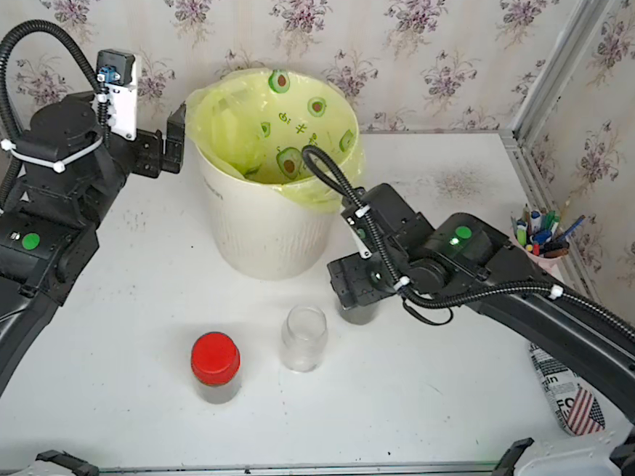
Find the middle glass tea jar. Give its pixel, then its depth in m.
(301, 344), 0.895 m
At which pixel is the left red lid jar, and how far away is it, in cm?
(216, 357), 77.2 cm
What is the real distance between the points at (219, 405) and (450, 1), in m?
0.861
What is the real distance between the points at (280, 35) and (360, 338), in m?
0.614
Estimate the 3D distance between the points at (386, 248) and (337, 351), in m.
0.404
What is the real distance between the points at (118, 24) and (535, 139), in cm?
97.9
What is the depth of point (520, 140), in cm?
127.3
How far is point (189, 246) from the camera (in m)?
1.027
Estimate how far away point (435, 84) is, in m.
1.194
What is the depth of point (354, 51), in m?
1.131
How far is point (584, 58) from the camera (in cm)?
107.2
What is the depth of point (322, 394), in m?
0.864
